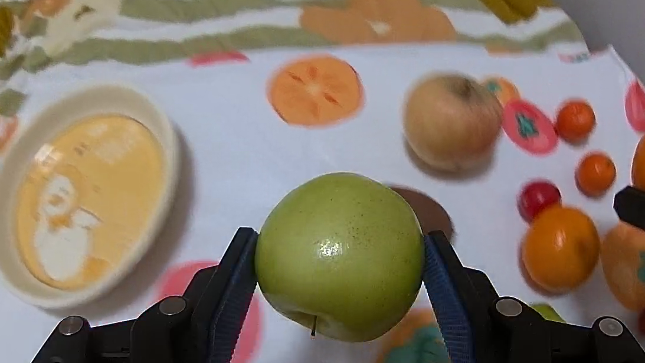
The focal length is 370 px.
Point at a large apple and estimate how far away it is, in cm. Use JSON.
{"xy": [339, 250], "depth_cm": 9.2}
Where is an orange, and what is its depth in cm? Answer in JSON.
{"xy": [562, 239], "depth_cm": 18.9}
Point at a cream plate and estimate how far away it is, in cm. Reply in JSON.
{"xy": [86, 180], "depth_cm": 24.5}
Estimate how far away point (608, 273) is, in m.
0.215
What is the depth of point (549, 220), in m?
0.202
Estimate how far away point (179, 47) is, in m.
0.635
